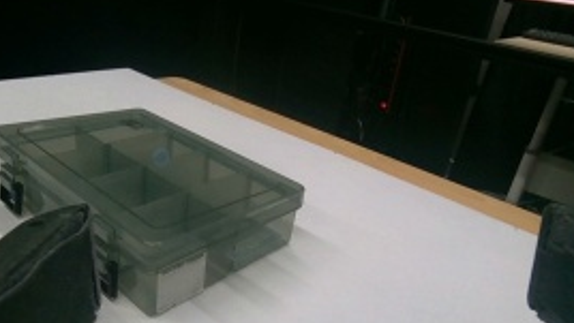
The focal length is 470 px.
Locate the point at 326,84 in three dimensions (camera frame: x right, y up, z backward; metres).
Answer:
(0.140, 0.273, -1.689)

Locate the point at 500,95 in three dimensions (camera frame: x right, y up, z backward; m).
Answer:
(0.872, 0.270, -1.955)

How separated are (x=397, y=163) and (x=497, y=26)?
1.168m

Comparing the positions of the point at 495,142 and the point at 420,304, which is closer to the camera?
the point at 420,304

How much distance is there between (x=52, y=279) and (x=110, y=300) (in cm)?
21.2

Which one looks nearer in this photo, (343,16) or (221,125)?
(221,125)

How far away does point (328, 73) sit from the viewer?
167.4 centimetres

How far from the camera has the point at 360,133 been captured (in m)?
2.046

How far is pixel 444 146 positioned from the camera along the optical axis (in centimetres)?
193.6

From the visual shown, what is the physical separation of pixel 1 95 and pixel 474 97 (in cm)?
168.3

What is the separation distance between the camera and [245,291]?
28.6 centimetres

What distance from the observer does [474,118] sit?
2.018 meters

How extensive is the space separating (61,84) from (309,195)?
40.1 centimetres

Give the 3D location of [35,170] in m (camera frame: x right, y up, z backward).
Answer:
(-0.163, -0.006, -0.296)

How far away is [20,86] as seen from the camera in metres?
0.582

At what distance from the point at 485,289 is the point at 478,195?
223 mm

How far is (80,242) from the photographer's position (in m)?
0.076

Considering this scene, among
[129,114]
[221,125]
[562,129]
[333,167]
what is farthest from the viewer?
[562,129]

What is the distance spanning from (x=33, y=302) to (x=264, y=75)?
151.8 centimetres

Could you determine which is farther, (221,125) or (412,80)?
(412,80)

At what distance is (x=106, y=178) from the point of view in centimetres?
30.9

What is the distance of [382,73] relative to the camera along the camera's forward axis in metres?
2.102

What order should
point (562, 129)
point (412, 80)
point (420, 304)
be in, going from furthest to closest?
point (412, 80) > point (562, 129) > point (420, 304)
